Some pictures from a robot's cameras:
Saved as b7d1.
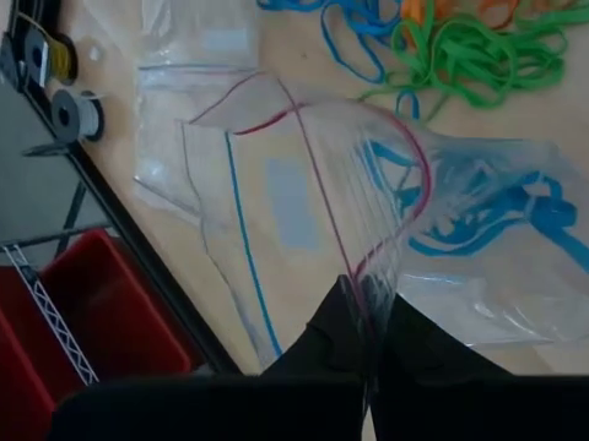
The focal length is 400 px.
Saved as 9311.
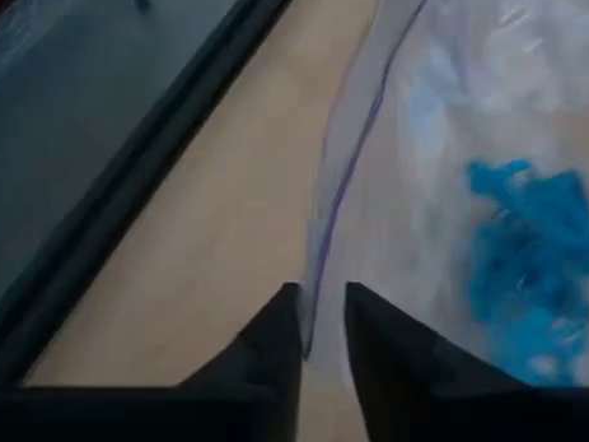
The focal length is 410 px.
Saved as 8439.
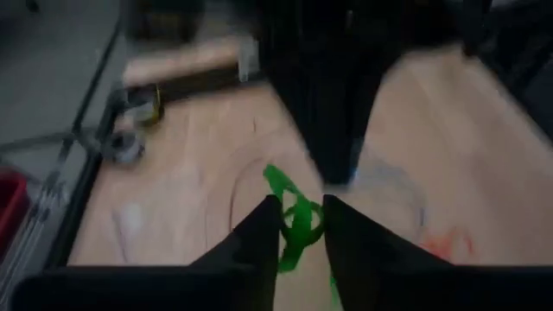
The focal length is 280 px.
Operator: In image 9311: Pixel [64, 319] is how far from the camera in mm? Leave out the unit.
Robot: 181
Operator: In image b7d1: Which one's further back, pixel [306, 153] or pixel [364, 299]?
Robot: pixel [306, 153]
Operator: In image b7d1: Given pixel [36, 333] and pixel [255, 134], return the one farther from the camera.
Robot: pixel [36, 333]
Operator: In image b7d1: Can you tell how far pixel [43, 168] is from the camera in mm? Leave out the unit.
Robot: 2354
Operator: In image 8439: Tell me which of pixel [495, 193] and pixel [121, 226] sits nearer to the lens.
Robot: pixel [495, 193]
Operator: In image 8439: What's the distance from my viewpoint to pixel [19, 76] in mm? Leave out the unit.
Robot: 2368
